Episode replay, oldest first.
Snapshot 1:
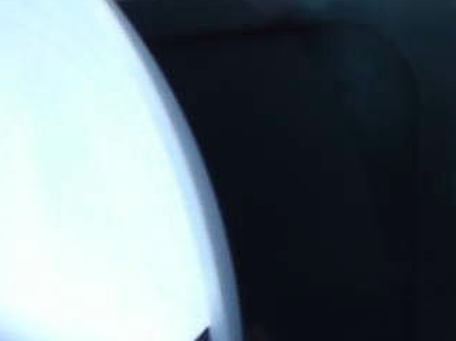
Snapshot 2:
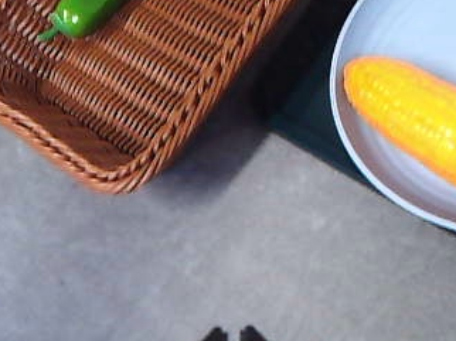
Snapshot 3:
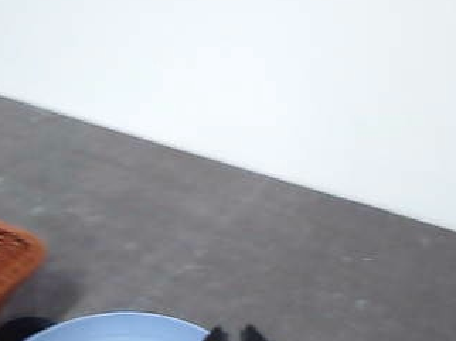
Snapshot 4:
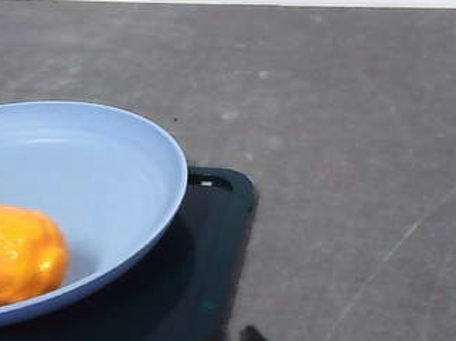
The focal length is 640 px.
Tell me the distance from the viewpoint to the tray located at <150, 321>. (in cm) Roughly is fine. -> roughly 29 cm
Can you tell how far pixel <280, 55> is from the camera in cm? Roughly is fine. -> roughly 59 cm
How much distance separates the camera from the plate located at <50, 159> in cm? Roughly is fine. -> roughly 41 cm
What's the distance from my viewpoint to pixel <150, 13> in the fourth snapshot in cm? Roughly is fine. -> roughly 71 cm
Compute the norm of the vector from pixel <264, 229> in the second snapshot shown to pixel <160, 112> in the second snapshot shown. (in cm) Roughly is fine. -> roughly 11 cm
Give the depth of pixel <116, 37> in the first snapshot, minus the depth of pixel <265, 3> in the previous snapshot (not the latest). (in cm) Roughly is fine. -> -62 cm
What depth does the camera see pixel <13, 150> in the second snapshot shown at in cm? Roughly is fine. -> roughly 48 cm
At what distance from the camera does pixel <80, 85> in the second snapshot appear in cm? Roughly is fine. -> roughly 47 cm
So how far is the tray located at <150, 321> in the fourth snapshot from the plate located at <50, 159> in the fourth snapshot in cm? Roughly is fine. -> roughly 16 cm
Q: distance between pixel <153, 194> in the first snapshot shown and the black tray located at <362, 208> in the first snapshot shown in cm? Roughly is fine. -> roughly 4 cm
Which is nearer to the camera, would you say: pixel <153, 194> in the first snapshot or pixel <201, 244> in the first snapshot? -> pixel <201, 244> in the first snapshot
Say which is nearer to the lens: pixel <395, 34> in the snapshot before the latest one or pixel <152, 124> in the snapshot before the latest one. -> pixel <395, 34> in the snapshot before the latest one
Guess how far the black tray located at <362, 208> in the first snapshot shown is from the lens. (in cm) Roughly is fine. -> roughly 12 cm
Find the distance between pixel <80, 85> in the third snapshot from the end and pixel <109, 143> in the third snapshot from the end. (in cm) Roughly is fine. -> roughly 6 cm
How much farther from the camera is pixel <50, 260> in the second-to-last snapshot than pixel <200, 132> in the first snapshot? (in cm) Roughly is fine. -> 47 cm
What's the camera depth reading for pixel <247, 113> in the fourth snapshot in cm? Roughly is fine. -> roughly 49 cm
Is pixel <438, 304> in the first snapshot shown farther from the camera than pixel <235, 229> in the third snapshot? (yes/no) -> no
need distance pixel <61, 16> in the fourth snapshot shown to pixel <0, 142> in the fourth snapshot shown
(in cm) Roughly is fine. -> roughly 33 cm
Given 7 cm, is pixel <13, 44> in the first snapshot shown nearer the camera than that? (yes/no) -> no
